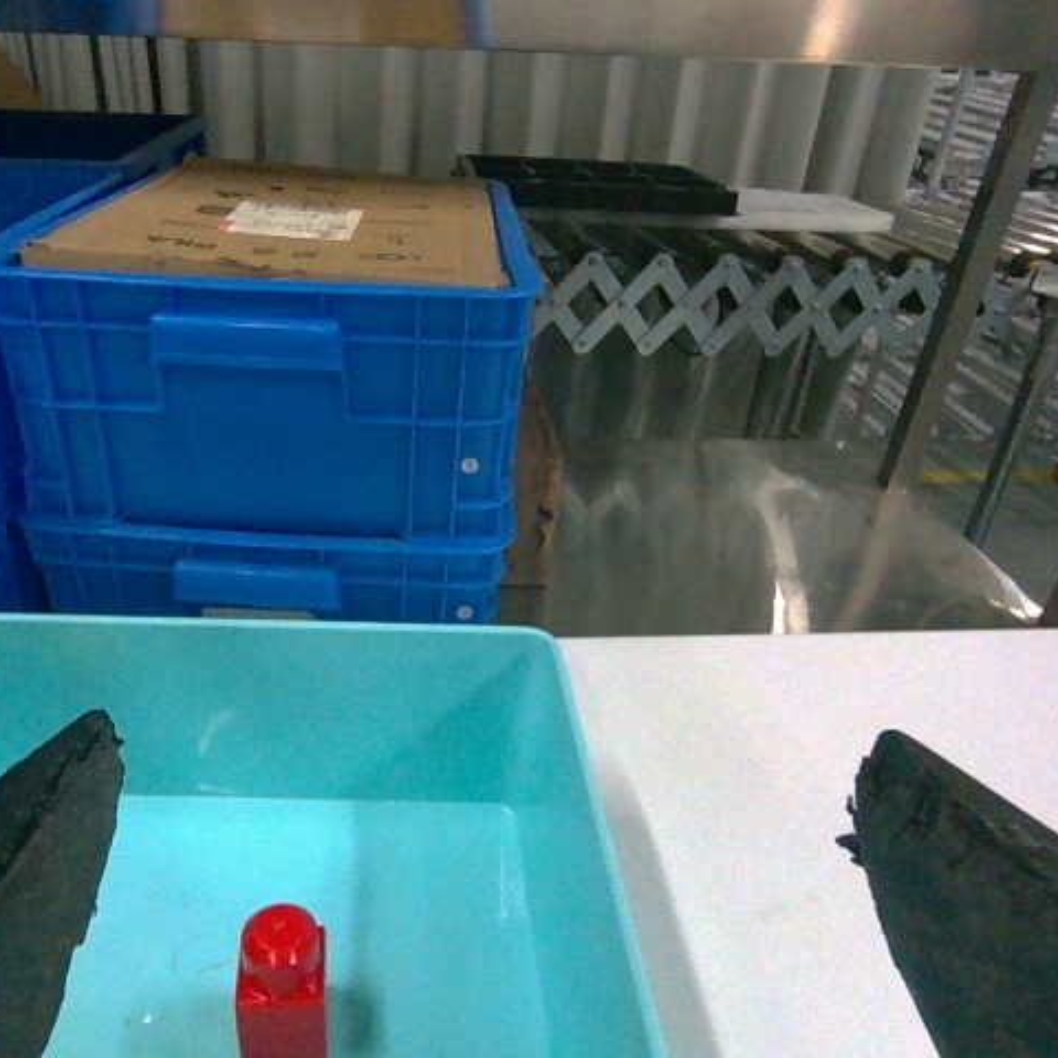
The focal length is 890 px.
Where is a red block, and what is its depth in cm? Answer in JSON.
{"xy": [283, 986], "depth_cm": 29.3}
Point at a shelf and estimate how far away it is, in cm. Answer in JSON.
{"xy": [968, 263], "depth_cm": 116.1}
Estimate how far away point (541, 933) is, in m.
0.350
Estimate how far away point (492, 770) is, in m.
0.414
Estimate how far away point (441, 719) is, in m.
0.400
